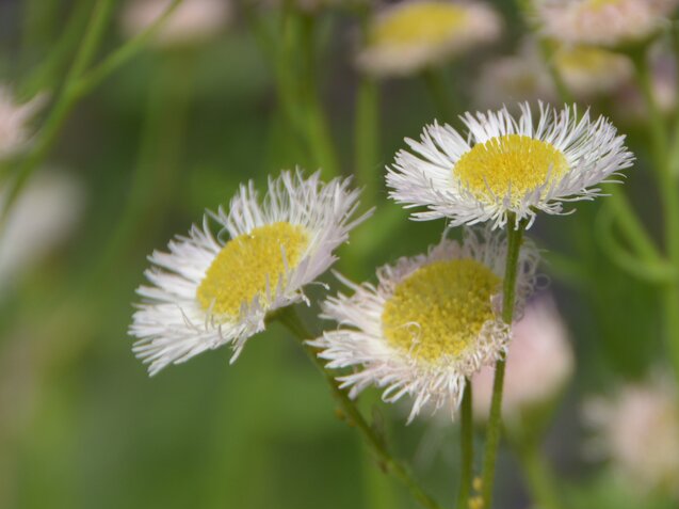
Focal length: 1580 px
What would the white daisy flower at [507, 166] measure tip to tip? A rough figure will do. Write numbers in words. two centimetres
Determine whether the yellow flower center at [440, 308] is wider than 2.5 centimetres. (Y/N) N
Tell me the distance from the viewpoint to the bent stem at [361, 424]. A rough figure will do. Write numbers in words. thirteen centimetres
